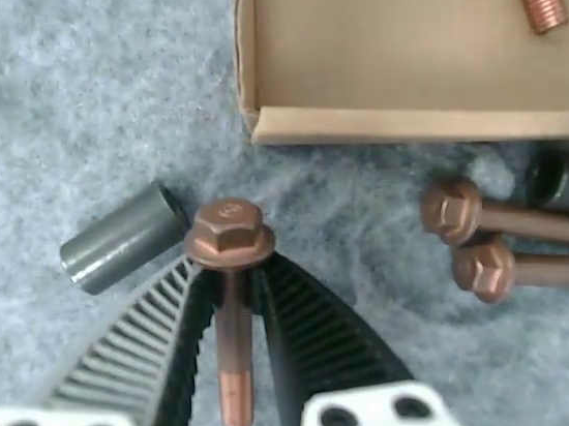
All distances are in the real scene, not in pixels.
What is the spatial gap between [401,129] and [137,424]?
9.0 cm

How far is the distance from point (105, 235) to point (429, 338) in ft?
0.371

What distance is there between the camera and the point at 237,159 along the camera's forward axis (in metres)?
0.151

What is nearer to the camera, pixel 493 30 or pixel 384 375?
pixel 384 375

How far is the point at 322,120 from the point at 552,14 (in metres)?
0.092

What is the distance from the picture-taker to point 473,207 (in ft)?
0.482

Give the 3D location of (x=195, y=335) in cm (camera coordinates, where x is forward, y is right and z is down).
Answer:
(10.1, -1.9, 2.6)

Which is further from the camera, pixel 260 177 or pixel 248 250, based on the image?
pixel 260 177

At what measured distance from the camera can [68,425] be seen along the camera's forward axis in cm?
6.9

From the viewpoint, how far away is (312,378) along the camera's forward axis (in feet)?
0.272

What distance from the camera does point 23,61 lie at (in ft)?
0.459

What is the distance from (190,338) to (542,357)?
0.134 m

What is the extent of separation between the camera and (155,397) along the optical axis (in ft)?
0.256

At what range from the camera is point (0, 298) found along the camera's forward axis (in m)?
0.147

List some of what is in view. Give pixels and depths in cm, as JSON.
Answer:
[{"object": "copper bolt", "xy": [231, 234], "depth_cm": 10.8}]

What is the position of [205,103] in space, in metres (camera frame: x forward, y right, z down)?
(0.147, -0.025, -0.035)

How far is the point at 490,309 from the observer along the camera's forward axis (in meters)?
0.168
